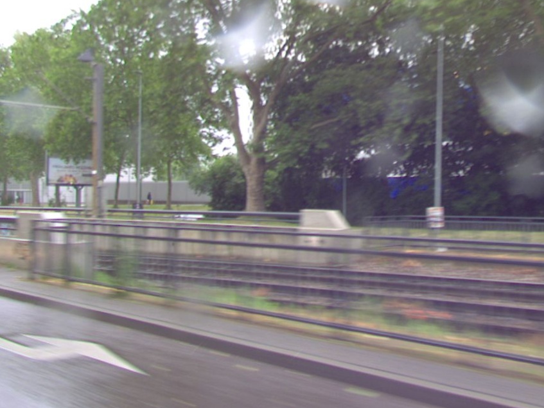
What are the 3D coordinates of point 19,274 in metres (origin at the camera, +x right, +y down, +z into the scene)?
(-4.46, 1.21, 12.30)

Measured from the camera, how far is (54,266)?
11217mm

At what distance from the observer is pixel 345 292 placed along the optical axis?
12.7 m

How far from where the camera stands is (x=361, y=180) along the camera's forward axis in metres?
51.6

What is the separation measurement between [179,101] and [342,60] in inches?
465

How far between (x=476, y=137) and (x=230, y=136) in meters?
17.7

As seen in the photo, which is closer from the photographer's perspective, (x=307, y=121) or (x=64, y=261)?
(x=64, y=261)

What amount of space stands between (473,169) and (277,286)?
117 feet

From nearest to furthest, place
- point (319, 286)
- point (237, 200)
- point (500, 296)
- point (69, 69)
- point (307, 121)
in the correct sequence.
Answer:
1. point (500, 296)
2. point (319, 286)
3. point (307, 121)
4. point (69, 69)
5. point (237, 200)

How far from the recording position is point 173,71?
3875 centimetres

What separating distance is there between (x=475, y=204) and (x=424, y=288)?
26786 millimetres

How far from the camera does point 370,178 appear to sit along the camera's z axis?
4822 cm

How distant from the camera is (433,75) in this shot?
31.9 metres

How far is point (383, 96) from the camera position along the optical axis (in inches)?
1429

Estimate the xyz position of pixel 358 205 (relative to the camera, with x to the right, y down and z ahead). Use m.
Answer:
(6.34, 0.11, 45.82)

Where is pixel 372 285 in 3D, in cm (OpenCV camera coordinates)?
(208, 162, 1295)

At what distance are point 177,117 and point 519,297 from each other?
38983 millimetres

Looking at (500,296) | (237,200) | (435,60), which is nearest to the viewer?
(500,296)

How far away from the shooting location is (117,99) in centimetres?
4486

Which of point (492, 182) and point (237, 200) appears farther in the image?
point (237, 200)

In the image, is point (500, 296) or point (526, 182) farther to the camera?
point (526, 182)

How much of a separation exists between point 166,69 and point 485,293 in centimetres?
3150

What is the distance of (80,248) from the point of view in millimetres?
9942
